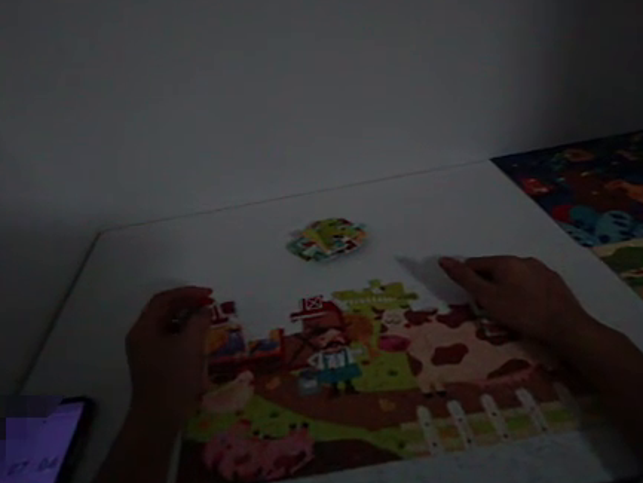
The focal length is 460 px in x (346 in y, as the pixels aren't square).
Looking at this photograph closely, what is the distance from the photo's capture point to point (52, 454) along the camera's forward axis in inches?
15.88

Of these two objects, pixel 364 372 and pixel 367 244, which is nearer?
pixel 364 372

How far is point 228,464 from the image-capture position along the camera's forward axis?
1.240ft

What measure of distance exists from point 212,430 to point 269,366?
0.073 metres

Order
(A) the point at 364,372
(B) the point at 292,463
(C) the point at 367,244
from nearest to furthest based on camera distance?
(B) the point at 292,463 < (A) the point at 364,372 < (C) the point at 367,244

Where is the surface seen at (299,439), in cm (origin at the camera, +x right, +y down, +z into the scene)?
(-1.6, 19.1, 38.2)

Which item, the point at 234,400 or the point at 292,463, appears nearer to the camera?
the point at 292,463

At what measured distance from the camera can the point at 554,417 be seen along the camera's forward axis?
13.92 inches

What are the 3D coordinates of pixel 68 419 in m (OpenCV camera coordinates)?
(-0.206, 0.187, 0.420)

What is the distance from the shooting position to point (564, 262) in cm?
46.4

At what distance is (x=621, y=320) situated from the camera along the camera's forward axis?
1.330 feet

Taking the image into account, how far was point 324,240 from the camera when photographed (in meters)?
0.525

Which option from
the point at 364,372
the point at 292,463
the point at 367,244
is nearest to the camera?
the point at 292,463

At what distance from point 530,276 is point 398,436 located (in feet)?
0.620

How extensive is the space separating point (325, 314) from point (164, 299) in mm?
151

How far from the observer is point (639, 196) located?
1.698ft

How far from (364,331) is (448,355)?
0.077m

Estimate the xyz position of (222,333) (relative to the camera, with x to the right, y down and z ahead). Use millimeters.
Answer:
(-89, 106, 442)

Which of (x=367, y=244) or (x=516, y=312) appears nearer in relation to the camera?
(x=516, y=312)

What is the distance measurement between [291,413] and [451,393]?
12.6 centimetres

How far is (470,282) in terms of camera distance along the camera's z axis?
418mm

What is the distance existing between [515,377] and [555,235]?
0.688ft

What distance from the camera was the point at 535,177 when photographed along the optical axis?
1.920 ft
